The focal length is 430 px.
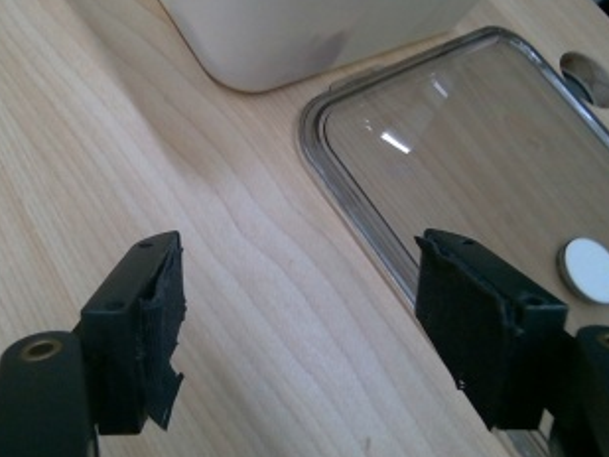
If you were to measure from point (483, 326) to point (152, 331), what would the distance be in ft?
0.19

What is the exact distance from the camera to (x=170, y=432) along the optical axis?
14.1 cm

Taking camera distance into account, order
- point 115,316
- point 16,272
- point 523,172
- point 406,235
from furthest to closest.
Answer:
point 523,172, point 406,235, point 16,272, point 115,316

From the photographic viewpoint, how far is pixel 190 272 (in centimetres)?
16.4

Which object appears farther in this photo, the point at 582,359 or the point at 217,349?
the point at 217,349

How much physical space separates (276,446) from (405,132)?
16.3 centimetres

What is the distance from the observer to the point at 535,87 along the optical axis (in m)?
0.29

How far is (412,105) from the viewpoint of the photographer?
24.2 cm

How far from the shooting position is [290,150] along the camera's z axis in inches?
8.01

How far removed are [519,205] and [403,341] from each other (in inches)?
4.36

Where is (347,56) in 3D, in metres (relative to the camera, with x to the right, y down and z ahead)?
(0.021, -0.085, 0.215)

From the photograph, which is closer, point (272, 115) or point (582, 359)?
point (582, 359)

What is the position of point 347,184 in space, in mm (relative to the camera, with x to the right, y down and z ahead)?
(20, -21, 205)

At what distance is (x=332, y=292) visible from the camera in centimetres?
18.3

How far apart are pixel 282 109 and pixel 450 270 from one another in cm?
14.7

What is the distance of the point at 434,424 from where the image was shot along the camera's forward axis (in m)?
0.18

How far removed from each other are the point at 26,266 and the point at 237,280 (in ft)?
0.25

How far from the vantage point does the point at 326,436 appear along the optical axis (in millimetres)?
160

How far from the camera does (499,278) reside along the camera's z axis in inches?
3.05

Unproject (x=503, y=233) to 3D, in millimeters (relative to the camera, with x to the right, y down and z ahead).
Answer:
(102, 3, 230)

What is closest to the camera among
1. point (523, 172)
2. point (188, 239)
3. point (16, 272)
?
point (16, 272)

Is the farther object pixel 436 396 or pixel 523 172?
pixel 523 172

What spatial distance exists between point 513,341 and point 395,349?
11.9 centimetres
